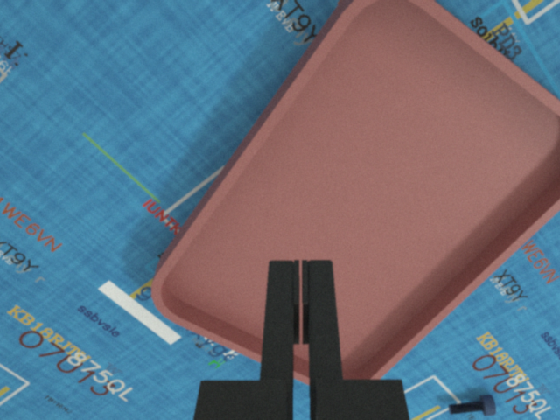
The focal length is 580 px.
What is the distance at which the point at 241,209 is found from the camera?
0.870ft

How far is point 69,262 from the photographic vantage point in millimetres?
284

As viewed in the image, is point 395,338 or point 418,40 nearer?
point 418,40

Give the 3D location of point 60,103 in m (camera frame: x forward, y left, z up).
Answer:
(0.242, 0.089, 0.043)

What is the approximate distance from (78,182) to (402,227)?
0.15 metres

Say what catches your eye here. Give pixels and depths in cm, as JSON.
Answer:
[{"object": "tray", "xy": [378, 185], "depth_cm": 25.9}, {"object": "bolt", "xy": [481, 405], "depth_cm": 33.0}]

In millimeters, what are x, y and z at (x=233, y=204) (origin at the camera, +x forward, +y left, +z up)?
(264, 21, 3)

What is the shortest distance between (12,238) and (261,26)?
0.501 feet

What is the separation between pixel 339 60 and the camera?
0.23 m

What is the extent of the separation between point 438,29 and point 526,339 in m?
0.18

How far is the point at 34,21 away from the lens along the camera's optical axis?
0.737 feet

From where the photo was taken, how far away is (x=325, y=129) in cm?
24.5

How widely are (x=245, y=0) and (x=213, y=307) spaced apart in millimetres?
150

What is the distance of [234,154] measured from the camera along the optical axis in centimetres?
25.2

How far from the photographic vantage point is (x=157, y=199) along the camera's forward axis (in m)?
0.27

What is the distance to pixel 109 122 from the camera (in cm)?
24.6
